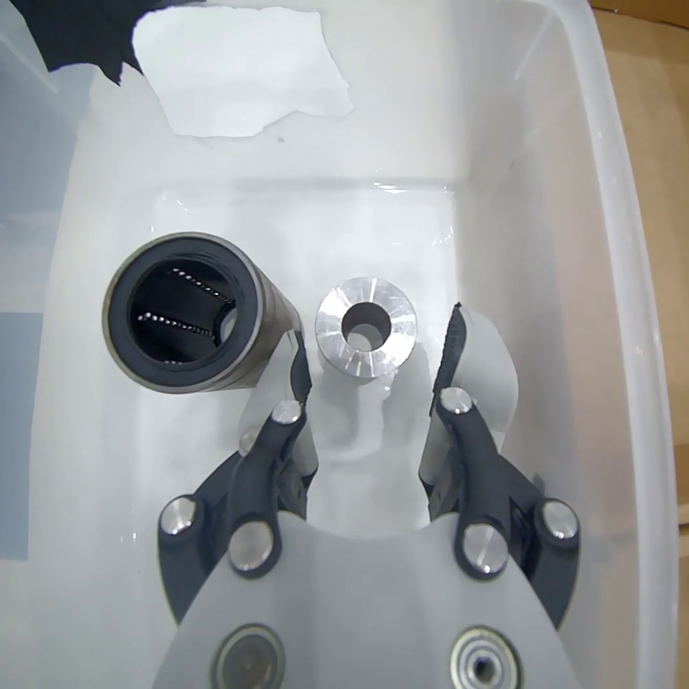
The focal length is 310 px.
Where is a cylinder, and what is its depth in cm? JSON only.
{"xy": [194, 316], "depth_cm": 12.6}
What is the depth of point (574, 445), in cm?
9.2
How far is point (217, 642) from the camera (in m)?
0.045
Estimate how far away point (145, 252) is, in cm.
9.9
